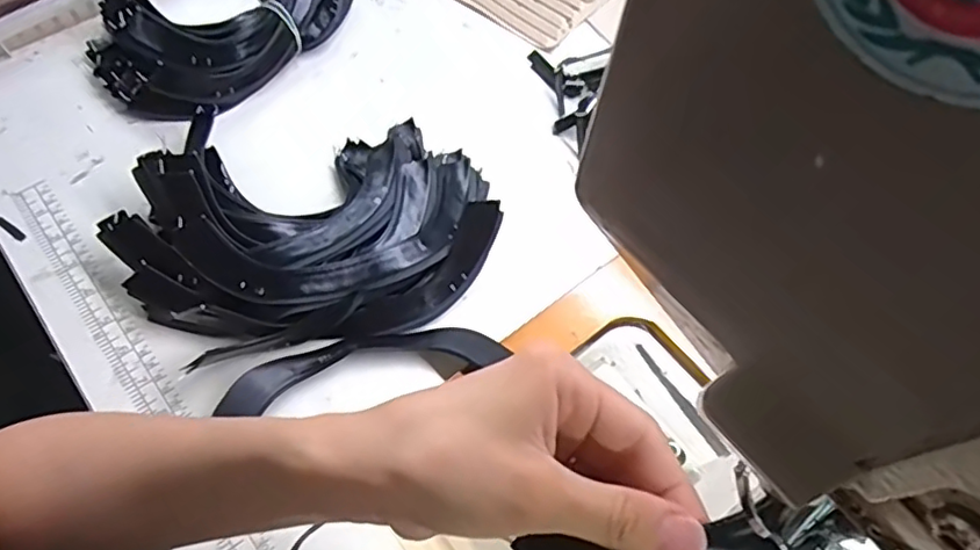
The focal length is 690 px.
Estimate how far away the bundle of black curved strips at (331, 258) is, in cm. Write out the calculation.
Edges: (109, 251), (487, 184)
Real size ≈ 25.1 cm
Apparent size = √((487 - 109)² + (251 - 184)²) = 384 px
Distance from the camera = focal length · real size / apparent size = 690 · 25.1 / 384 = 45.1 cm
